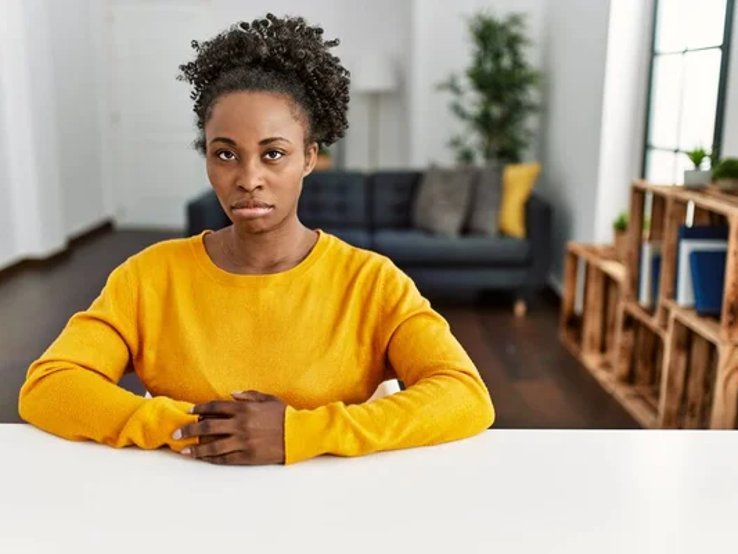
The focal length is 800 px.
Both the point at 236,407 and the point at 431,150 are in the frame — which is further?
the point at 431,150

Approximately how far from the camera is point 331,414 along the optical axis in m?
1.05

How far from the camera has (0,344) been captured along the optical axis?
13.1 feet

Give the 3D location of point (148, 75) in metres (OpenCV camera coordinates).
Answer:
(-1.97, -1.80, 7.24)

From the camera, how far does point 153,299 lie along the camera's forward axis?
4.26ft

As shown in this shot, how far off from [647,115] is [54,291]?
11.9 feet

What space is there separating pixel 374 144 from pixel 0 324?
12.0ft

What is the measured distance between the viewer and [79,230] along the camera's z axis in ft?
22.3

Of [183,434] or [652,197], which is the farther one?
[652,197]

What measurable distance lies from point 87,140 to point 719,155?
18.0 ft

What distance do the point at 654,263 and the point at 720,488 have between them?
2.29m

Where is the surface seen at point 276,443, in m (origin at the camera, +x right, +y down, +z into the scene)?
(-0.12, 0.21, 1.02)

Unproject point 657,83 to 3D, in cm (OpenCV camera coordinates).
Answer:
(142, -95, 395)

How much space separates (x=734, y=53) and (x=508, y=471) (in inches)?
102

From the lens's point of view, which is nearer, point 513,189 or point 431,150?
point 513,189

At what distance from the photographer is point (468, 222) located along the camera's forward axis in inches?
188

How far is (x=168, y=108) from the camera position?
730 centimetres

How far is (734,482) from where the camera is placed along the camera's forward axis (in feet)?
3.26

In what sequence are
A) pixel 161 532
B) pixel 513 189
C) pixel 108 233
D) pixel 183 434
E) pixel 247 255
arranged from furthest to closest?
pixel 108 233 → pixel 513 189 → pixel 247 255 → pixel 183 434 → pixel 161 532

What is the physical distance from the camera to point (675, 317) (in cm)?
277

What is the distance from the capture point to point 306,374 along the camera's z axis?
126cm

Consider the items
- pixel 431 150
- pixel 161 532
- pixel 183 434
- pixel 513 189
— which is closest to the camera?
pixel 161 532

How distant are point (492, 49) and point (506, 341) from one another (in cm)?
207
